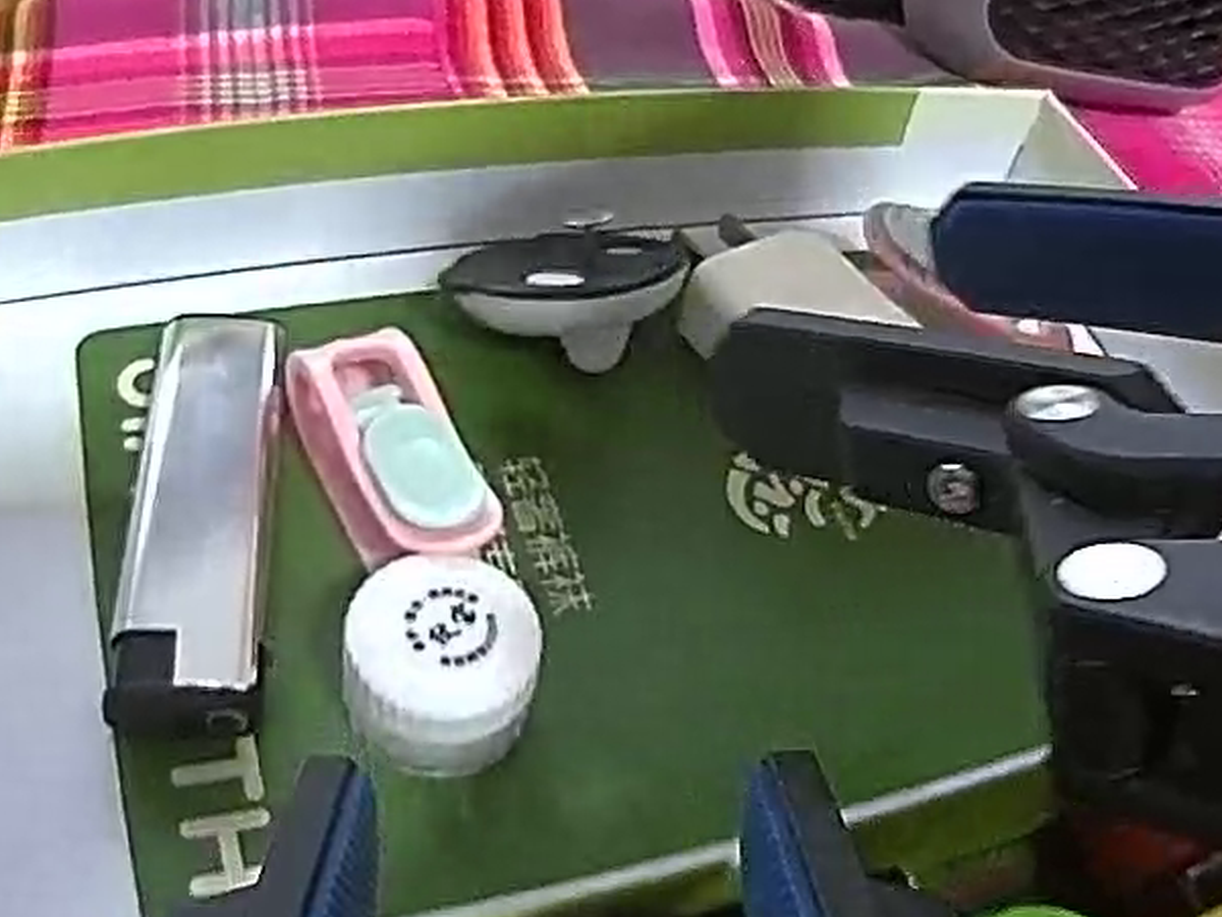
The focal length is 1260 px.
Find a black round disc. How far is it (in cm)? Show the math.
Location: (565, 286)
Edge pixels: (449, 300), (677, 300)
Size in pixels = 677 - 449 = 228 px
Real size ≈ 4.0 cm
Depth = focal length * real size / size in pixels = 1260 * 4.0 / 228 = 22.1 cm
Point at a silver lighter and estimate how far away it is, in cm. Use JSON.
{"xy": [198, 520], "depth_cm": 18.4}
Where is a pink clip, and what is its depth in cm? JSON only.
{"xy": [392, 453], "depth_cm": 18.3}
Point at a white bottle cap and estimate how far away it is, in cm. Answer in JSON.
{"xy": [442, 663], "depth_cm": 16.6}
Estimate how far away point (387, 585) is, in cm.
17.1
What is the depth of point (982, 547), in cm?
21.7
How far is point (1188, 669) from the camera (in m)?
0.07
